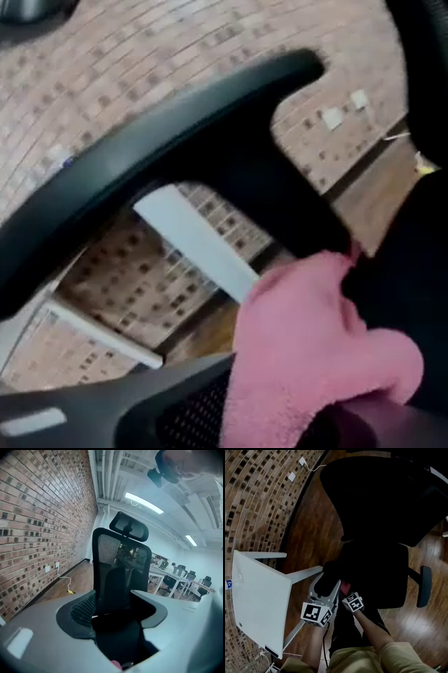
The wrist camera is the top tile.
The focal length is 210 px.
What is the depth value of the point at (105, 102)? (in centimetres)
The camera is 72.0 cm from the point at (105, 102).

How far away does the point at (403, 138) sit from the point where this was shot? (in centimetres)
Somewhere near 102.4 cm.

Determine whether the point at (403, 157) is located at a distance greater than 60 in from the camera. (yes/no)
no

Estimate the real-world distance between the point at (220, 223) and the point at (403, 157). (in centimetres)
About 106.5 cm.

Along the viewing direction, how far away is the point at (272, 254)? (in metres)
Estimated at 1.025 m.

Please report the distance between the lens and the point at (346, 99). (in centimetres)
94.3 cm.

